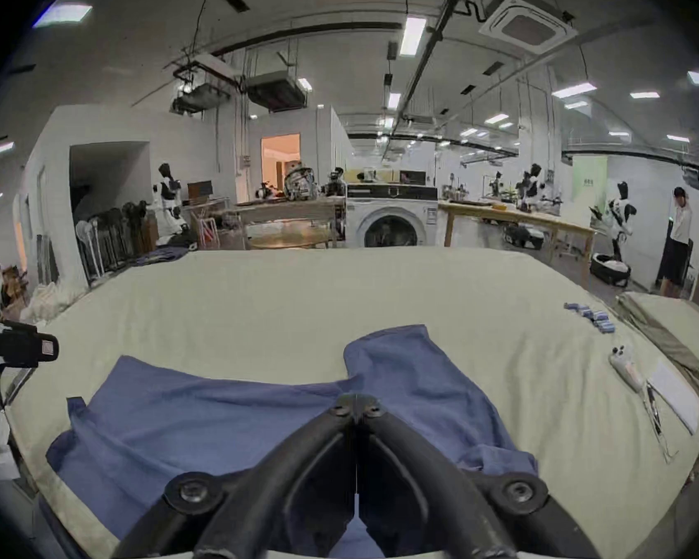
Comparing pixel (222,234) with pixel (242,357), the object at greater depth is pixel (222,234).
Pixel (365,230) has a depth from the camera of 149 centimetres.
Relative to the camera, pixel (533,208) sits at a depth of 316 centimetres.
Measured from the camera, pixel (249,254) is 96 centimetres away.
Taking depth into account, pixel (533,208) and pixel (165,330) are 473 centimetres apart.
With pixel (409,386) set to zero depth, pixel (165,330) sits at 12 centimetres.
